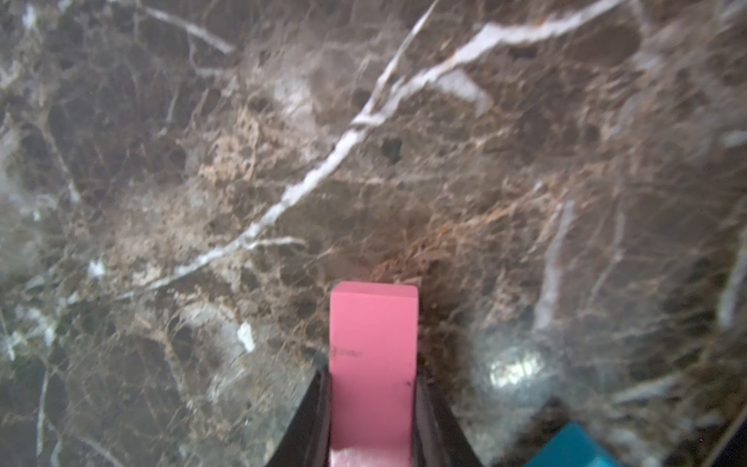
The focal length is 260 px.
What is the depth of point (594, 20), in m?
0.08
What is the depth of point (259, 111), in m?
0.10
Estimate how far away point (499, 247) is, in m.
0.09
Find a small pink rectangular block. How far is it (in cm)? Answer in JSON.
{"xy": [372, 310], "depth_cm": 8.0}
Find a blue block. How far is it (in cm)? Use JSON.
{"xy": [572, 450], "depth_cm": 8.3}
